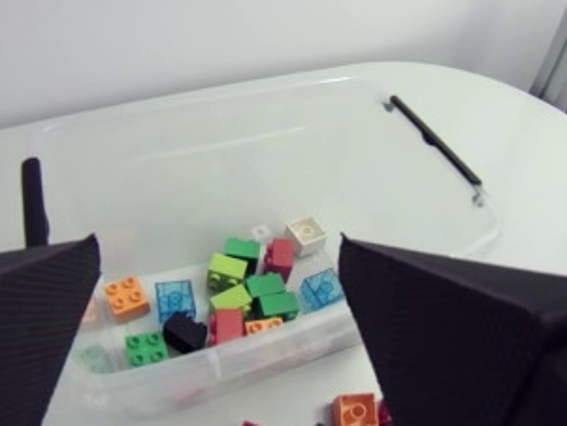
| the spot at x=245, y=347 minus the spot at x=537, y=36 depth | -94 cm. |
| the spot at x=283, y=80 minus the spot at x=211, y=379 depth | 48 cm. |
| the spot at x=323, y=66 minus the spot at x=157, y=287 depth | 37 cm. |
